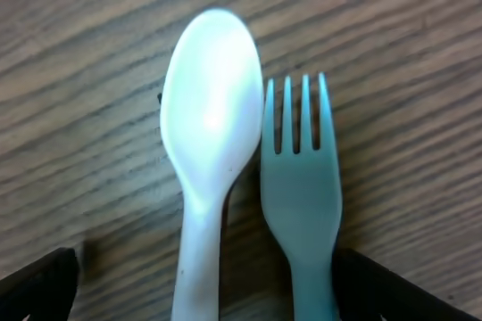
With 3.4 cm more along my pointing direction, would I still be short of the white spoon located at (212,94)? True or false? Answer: false
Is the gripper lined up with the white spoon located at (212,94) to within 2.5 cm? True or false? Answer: false
